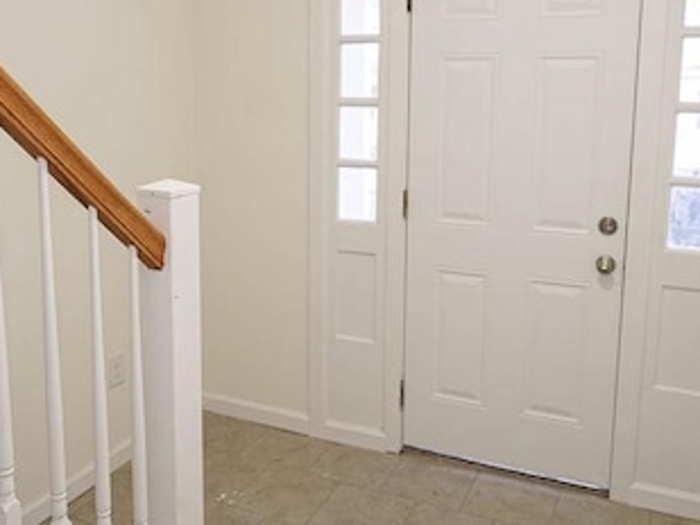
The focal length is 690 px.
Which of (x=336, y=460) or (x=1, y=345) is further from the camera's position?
(x=336, y=460)

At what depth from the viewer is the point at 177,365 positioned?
4.74 ft

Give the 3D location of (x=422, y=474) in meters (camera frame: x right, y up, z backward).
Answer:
(0.29, -0.83, -2.87)

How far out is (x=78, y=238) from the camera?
8.16 ft

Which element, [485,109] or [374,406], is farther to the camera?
[374,406]

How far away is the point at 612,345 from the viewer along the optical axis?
8.52 ft

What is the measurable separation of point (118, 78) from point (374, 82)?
1.00 metres

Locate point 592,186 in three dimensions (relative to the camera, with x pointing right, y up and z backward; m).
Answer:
(0.87, 0.28, -2.49)

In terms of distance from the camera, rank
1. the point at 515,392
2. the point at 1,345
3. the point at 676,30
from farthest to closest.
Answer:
1. the point at 515,392
2. the point at 676,30
3. the point at 1,345

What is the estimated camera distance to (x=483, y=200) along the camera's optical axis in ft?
8.72

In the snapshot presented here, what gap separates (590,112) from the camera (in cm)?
243

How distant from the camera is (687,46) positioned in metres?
2.26

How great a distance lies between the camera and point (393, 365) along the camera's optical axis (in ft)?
9.68

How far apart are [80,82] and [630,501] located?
8.30 ft

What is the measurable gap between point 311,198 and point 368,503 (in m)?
1.21

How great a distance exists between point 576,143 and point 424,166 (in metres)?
0.57

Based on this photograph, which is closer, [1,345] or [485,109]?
[1,345]

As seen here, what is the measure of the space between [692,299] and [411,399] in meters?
1.16

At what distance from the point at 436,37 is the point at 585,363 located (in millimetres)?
1352

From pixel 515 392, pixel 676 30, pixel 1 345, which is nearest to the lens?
pixel 1 345

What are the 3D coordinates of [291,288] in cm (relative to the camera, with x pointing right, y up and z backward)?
(-26, -11, -306)

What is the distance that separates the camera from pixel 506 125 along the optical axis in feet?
8.35

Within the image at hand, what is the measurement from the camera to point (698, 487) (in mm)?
2579
